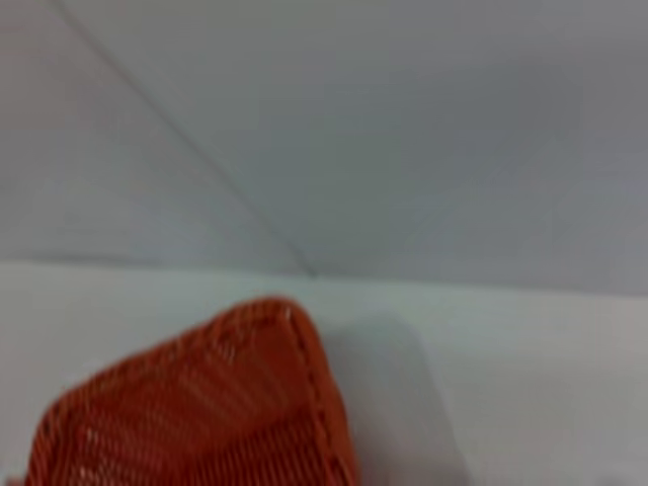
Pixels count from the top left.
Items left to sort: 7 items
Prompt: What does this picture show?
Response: A blurry view of part of a woven-looking container on a pale surface, with a plain greyish backdrop behind it.

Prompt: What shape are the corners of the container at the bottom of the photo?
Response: Its visible corners are rounded.

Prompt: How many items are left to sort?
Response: There are 7 items left to sort.

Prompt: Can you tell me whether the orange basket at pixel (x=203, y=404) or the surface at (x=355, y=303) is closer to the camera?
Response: orange basket at pixel (x=203, y=404)

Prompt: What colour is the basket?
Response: Reddish orange

